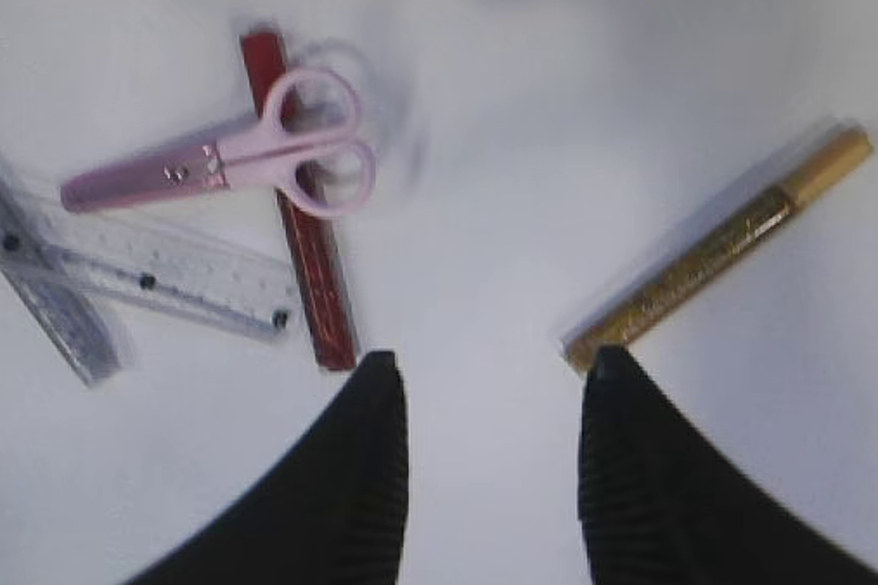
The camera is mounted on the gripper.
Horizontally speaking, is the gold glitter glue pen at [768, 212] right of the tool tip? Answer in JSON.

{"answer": true}

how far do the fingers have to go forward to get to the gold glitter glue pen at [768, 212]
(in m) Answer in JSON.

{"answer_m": 0.163}

